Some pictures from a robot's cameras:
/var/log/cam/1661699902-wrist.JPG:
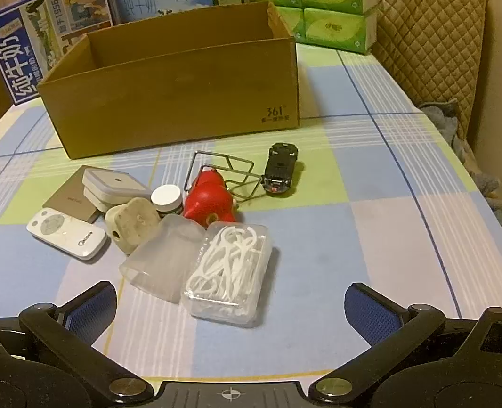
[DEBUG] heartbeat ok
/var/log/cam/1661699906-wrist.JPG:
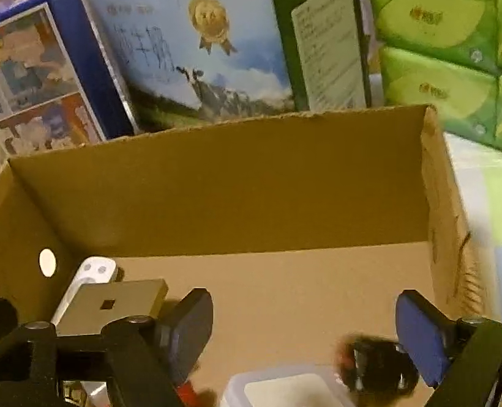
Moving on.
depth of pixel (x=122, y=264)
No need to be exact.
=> Approximately 408 mm.
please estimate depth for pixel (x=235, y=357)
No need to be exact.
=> Approximately 315 mm.
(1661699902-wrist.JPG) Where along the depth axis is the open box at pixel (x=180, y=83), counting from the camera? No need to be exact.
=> Approximately 400 mm.
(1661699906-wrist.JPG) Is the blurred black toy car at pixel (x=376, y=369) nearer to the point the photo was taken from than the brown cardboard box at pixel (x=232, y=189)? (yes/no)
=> Yes.
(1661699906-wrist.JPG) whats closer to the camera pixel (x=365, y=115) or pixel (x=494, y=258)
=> Pixel (x=365, y=115).
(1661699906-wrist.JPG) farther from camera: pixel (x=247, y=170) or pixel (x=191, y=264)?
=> Pixel (x=191, y=264).
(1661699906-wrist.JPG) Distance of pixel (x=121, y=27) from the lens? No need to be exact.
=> Approximately 447 mm.
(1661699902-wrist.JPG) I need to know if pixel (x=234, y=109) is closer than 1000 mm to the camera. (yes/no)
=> Yes.
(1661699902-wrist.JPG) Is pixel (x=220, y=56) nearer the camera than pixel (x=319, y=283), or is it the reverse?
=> Pixel (x=319, y=283).
